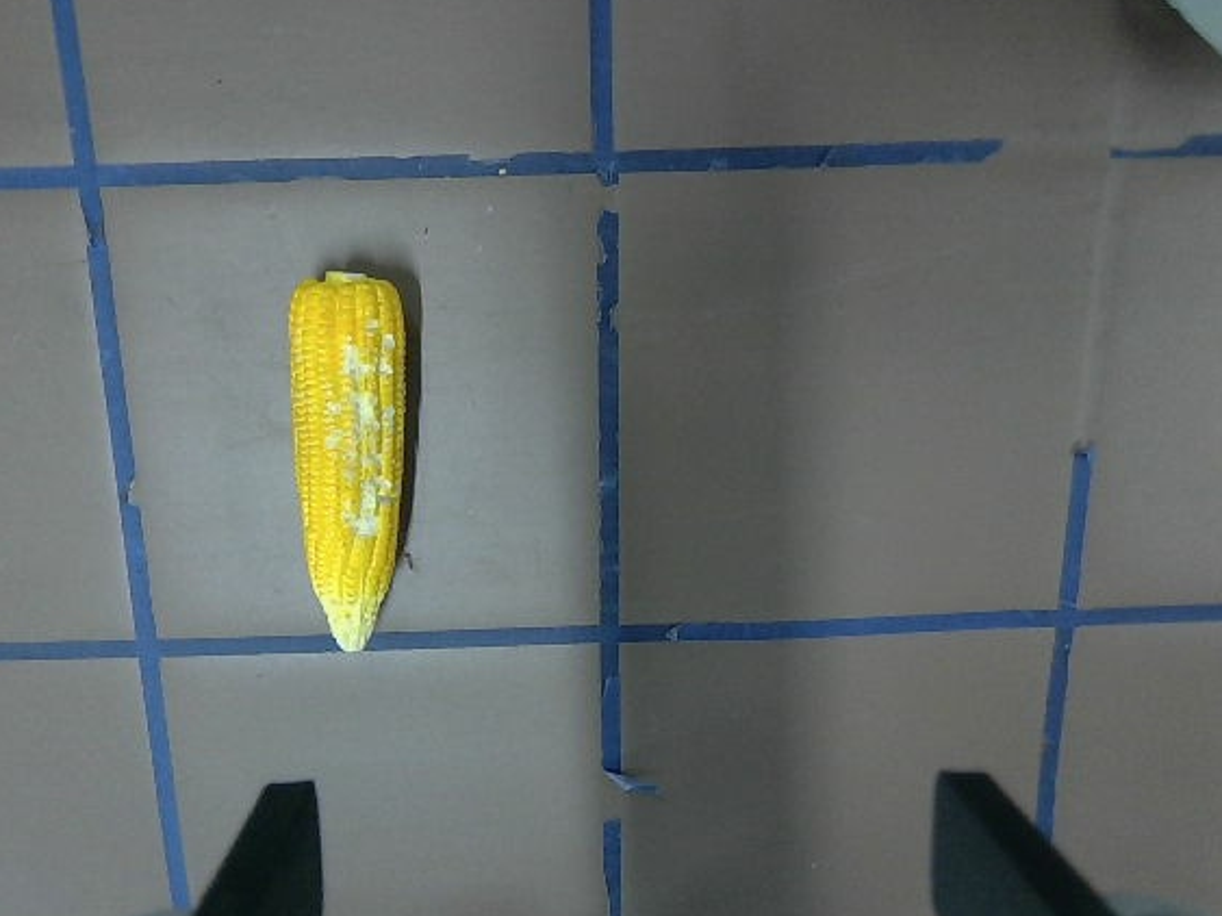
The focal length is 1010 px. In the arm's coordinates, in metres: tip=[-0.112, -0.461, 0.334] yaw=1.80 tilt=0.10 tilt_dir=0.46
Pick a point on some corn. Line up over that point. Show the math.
Corn: pixel (348, 315)
Spot straight below the gripper: (553, 414)
Error right in the picture ≈ -0.089 m
Error up in the picture ≈ 0.054 m
Picture right, in the arm's axes = (cos(yaw), sin(yaw)) = (cos(1.80), sin(1.80)) = (-0.227, 0.974)
Picture up, in the arm's axes = (-sin(yaw), cos(yaw)) = (-0.974, -0.227)
Move = error right * picture right + error up * picture up = -0.089 * (-0.227, 0.974) + 0.054 * (-0.974, -0.227) = (-0.032, -0.099) m
Goal = tip + move = (-0.112, -0.461) + (-0.032, -0.099) = (-0.144, -0.560) m
Length of the move = sqrt((-0.032)^2 + (-0.099)^2) = 0.104 m
Already lined up (within 0.02 m)? 0.104 >= 0.02, so no
